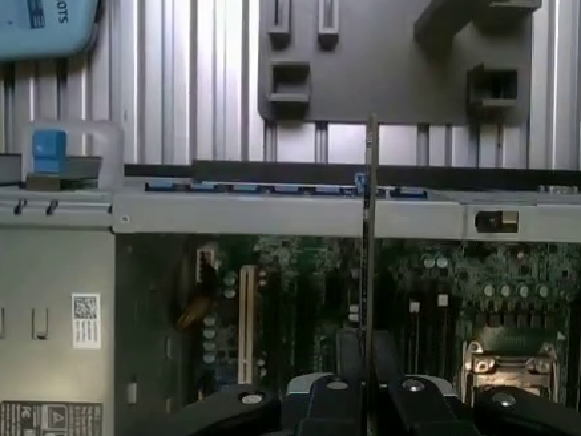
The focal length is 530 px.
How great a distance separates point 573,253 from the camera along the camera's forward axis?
1.247ft

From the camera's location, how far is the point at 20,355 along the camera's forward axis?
24.9 cm

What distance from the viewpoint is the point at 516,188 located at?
0.376m

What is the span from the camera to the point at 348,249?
387 mm

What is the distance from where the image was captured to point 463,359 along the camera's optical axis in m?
0.387

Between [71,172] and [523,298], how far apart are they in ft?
1.044

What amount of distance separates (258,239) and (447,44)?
20.4 cm

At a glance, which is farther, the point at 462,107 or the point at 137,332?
the point at 462,107

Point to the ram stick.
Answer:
[370, 219]

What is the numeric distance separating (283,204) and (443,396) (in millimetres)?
136

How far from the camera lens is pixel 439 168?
38.4 cm

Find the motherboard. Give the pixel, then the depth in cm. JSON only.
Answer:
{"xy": [298, 287], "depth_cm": 39.1}

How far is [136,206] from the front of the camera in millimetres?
236

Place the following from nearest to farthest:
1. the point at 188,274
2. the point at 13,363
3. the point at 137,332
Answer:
the point at 13,363 → the point at 137,332 → the point at 188,274

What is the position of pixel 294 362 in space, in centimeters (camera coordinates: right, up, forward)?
(0.4, -10.6, 39.6)

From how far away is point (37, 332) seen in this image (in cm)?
24.8

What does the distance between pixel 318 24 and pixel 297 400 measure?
31.3cm

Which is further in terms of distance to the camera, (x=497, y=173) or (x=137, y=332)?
(x=497, y=173)

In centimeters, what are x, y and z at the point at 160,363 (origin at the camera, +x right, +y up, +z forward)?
(-7.8, -8.7, 32.5)
